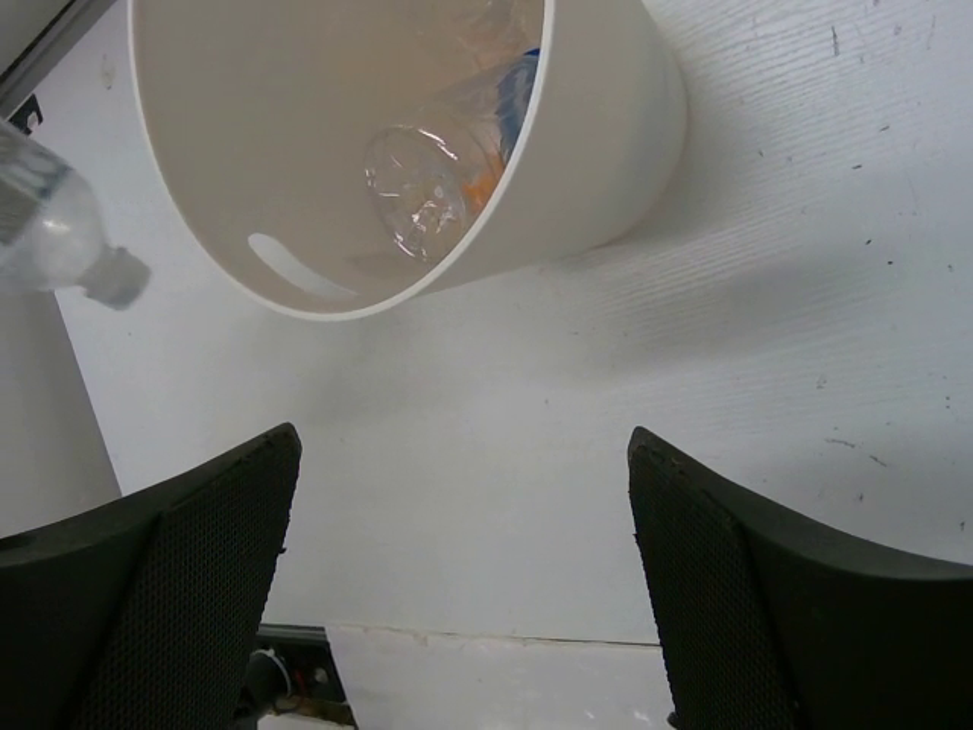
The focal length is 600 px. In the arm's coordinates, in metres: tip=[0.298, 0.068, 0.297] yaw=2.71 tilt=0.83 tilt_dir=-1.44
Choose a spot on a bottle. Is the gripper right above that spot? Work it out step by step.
Bottle: pixel (58, 262)
Where the gripper would land: (701, 320)
Offset right in the picture ≈ -0.232 m
Offset up in the picture ≈ 0.041 m
Picture right, in the arm's axes = (cos(yaw), sin(yaw)) = (cos(2.71), sin(2.71)) = (-0.908, 0.418)
Picture up, in the arm's axes = (-sin(yaw), cos(yaw)) = (-0.418, -0.908)
Move = offset right × picture right + offset up × picture up = -0.232 × (-0.908, 0.418) + 0.041 × (-0.418, -0.908) = (0.194, -0.134) m
New position = tip + move = (0.298, 0.068) + (0.194, -0.134) = (0.492, -0.066) m
Distance to move = √(0.194² + (-0.134)²) = 0.236 m
Lined up (within 0.02 m)? 0.236 ≥ 0.02, so no
